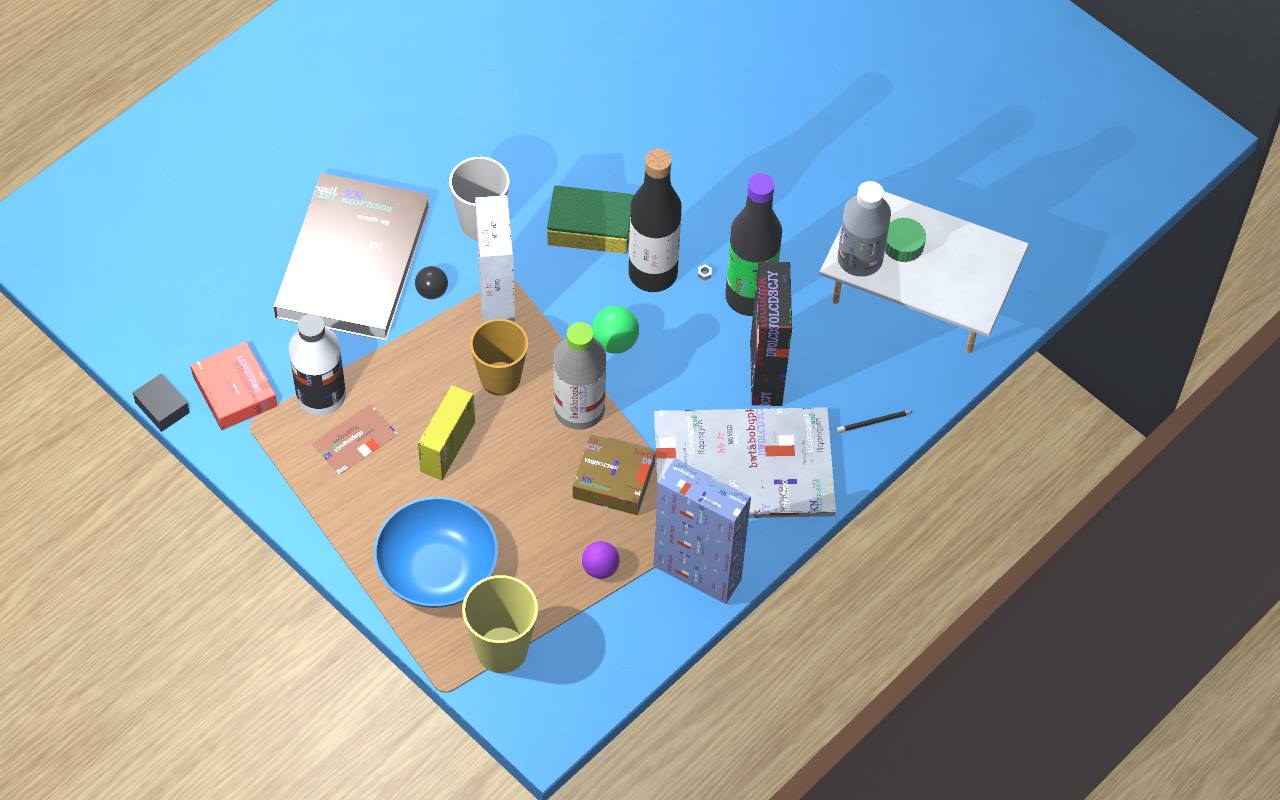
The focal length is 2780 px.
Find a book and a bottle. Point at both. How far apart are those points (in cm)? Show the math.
Book: pixel (353, 256), depth ≈ 334.9 cm
Bottle: pixel (579, 378), depth ≈ 316.0 cm
Offset across the image ≈ 31.3 cm
Depth offset = 334.9 − 316.0 = 18.9 cm
Distance = √(offset across the image² + depth offset²) = √(31.3² + 18.9²) = 36.6 cm
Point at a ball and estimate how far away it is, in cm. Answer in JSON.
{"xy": [431, 282], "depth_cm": 331.9}
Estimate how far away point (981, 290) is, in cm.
329.0
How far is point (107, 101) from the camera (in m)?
4.433
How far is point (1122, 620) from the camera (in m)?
3.211
